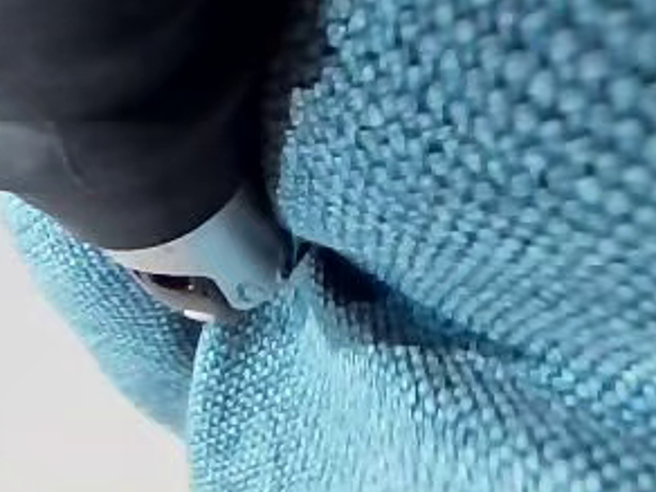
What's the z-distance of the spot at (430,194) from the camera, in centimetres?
6.6 cm.
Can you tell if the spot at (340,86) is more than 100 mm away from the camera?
No.
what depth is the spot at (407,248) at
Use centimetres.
7.2 cm.
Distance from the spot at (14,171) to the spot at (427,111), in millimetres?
43 mm.
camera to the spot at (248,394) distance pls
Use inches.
4.3 in.
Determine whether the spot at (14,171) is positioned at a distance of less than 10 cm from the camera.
Yes.
